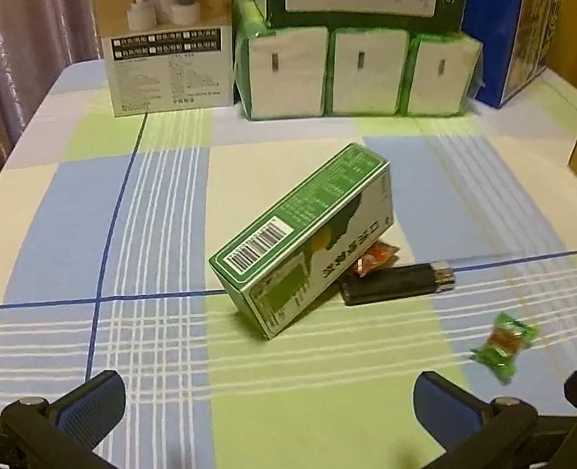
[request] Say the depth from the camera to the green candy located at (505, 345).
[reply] 24.0cm
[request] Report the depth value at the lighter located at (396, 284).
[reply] 28.4cm
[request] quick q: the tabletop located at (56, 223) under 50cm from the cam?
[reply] yes
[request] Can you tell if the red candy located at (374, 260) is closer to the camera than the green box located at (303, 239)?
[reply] no
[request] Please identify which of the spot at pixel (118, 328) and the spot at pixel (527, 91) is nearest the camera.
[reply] the spot at pixel (118, 328)
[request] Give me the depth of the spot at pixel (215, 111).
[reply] 45.3cm
